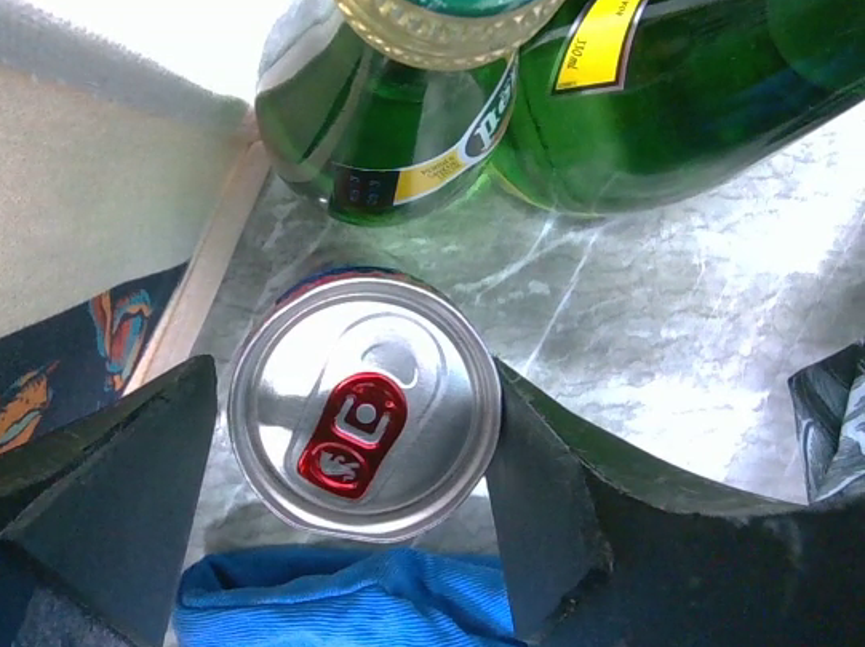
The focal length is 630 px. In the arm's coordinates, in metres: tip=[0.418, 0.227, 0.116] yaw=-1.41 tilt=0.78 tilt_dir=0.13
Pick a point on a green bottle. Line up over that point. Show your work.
Green bottle: at (696, 51)
Where the gripper would land: (342, 372)
Offset right in the picture: about 0.065 m
Offset up in the picture: about 0.065 m
Picture right, in the arm's axes = (cos(yaw), sin(yaw)) = (cos(-1.41), sin(-1.41)) = (0.160, -0.987)
Picture up, in the arm's axes = (-sin(yaw), cos(yaw)) = (0.987, 0.160)
Move = offset right * picture right + offset up * picture up = 0.065 * (0.160, -0.987) + 0.065 * (0.987, 0.160) = (0.075, -0.054) m
Target = tip + move = (0.418, 0.227) + (0.075, -0.054) = (0.493, 0.173) m
Distance to move = sqrt(0.075^2 + (-0.054)^2) = 0.092 m
Lined up before the move (within 0.02 m)? 0.092 >= 0.02, so no
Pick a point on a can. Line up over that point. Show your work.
Can: at (365, 403)
Where the gripper would land: (342, 372)
Offset right in the picture: about 0.004 m
Offset up in the picture: about 0.000 m
Picture right, in the arm's axes = (cos(yaw), sin(yaw)) = (cos(-1.41), sin(-1.41)) = (0.160, -0.987)
Picture up, in the arm's axes = (-sin(yaw), cos(yaw)) = (0.987, 0.160)
Move = offset right * picture right + offset up * picture up = 0.004 * (0.160, -0.987) + 0.000 * (0.987, 0.160) = (0.001, -0.004) m
Target = tip + move = (0.418, 0.227) + (0.001, -0.004) = (0.419, 0.223) m
Distance to move = sqrt(0.001^2 + (-0.004)^2) = 0.004 m
Lined up before the move (within 0.02 m)? 0.004 < 0.02, so yes
